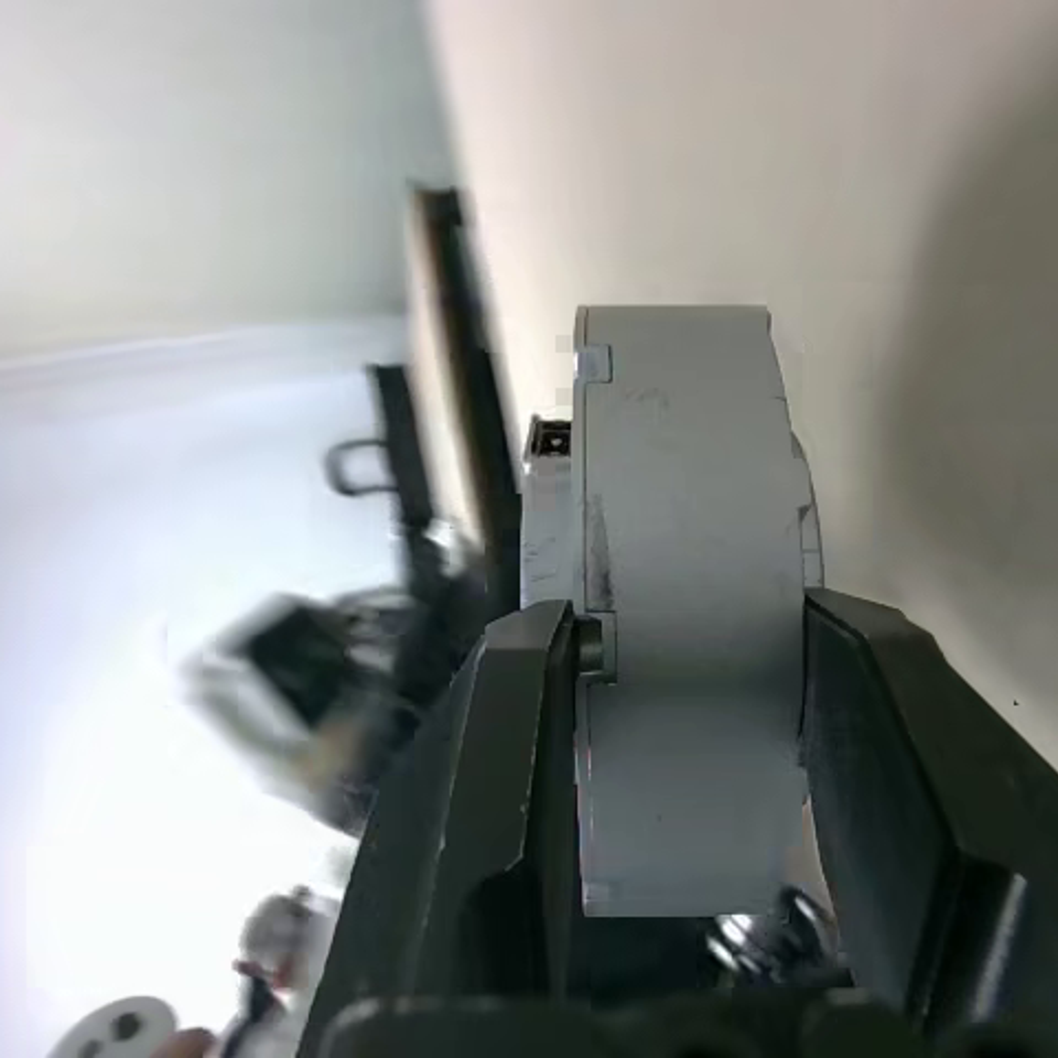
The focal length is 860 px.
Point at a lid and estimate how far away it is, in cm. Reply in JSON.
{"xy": [684, 463], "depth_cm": 9.8}
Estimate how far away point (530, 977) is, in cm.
6.4
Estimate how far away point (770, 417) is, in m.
0.102
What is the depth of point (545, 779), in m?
0.066
